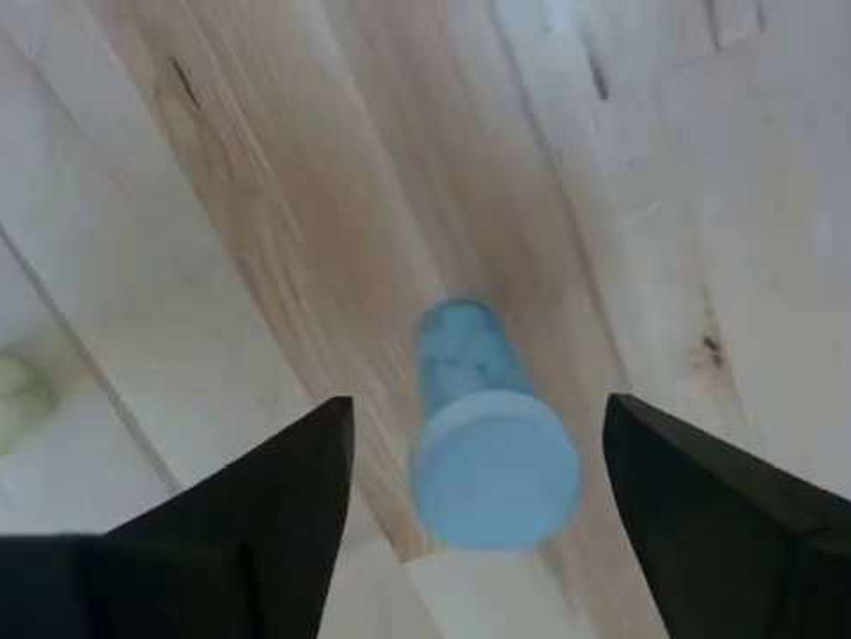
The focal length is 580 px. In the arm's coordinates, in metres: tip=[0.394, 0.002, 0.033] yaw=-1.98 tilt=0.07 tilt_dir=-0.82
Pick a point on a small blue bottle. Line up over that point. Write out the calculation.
Small blue bottle: at (477, 421)
Going straight down, the gripper lands at: (483, 421)
Error right in the image ~ -0.004 m
Error up in the image ~ 0.012 m
Image right, in the arm's axes = (cos(yaw), sin(yaw)) = (cos(-1.98), sin(-1.98)) = (-0.398, -0.917)
Image up, in the arm's axes = (-sin(yaw), cos(yaw)) = (0.917, -0.398)
Move = error right * image right + error up * image up = -0.004 * (-0.398, -0.917) + 0.012 * (0.917, -0.398) = (0.013, -0.001) m
Goal = tip + move = (0.394, 0.002) + (0.013, -0.001) = (0.407, 0.001) m
Distance to move = sqrt(0.013**2 + (-0.001)**2) = 0.013 m
Lined up to begin with (within 0.02 m)? 0.013 < 0.02, so yes
